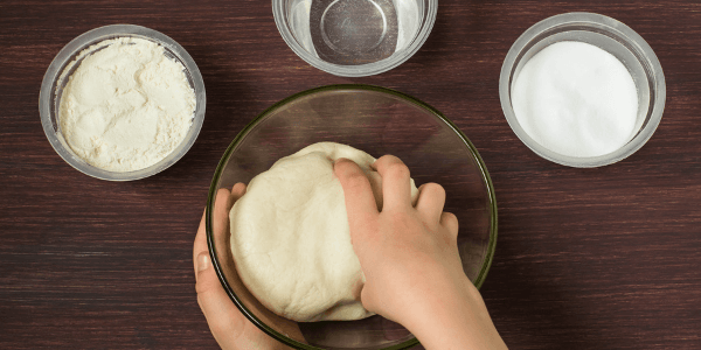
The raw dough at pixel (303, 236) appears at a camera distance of 0.398 m.
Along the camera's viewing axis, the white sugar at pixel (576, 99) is 0.456 m out.
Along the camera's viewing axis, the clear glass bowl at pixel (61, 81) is 0.456 m out.
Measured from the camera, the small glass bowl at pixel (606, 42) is 0.468 m away.
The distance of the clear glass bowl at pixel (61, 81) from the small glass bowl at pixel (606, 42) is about 0.395 m.
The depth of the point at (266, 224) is 0.390 m.
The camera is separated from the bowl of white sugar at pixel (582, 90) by 0.457 m.
